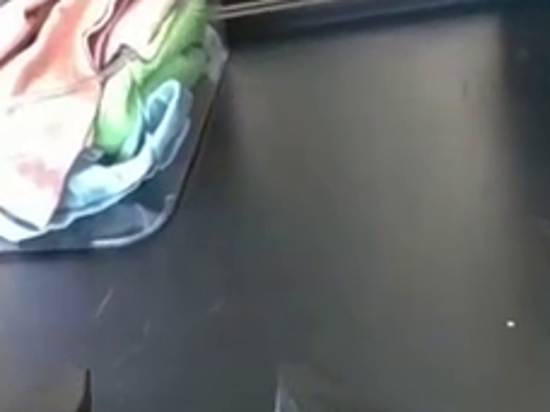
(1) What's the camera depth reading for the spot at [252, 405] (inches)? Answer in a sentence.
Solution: It's about 13.0 in away.
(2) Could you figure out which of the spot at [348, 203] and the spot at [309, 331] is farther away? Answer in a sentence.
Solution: The spot at [348, 203] is more distant.
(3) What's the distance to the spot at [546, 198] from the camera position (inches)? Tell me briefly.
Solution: 15.8 in, roughly.
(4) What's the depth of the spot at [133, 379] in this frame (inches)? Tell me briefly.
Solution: Depth: 13.9 in.
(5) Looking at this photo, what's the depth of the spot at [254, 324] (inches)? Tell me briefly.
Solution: Close to 14.5 in.
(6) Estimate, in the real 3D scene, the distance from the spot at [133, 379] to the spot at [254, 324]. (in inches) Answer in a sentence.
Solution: I'd say 2.4 in.
